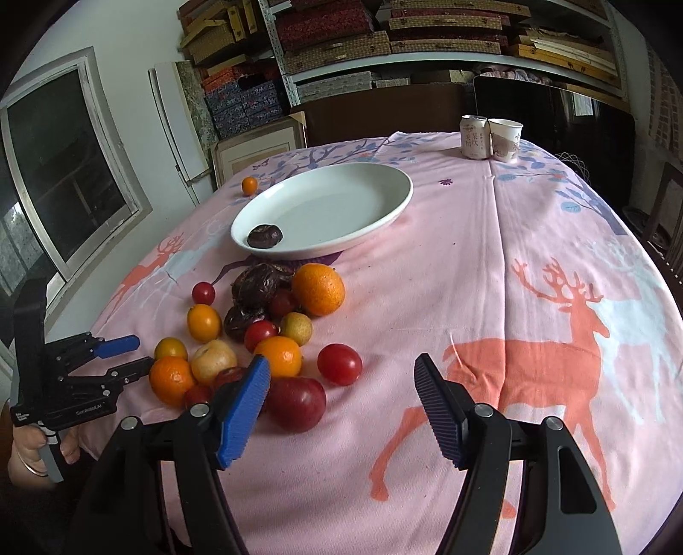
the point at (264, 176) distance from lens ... 608 mm
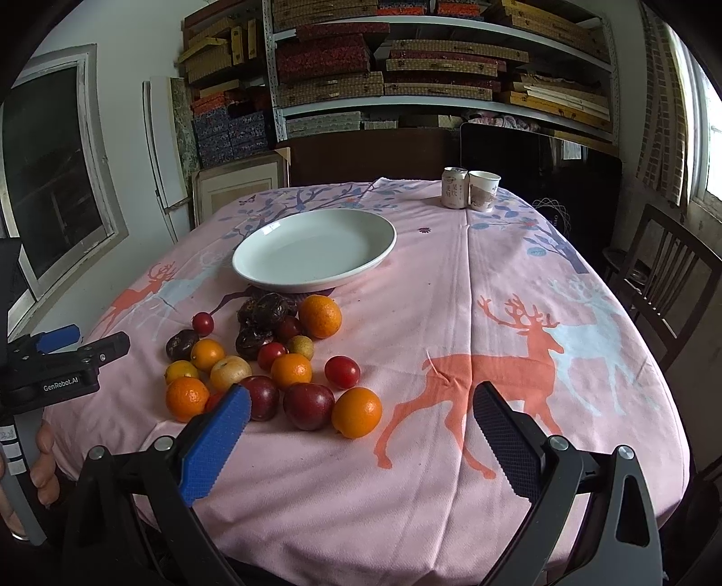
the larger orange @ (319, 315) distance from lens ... 270 mm
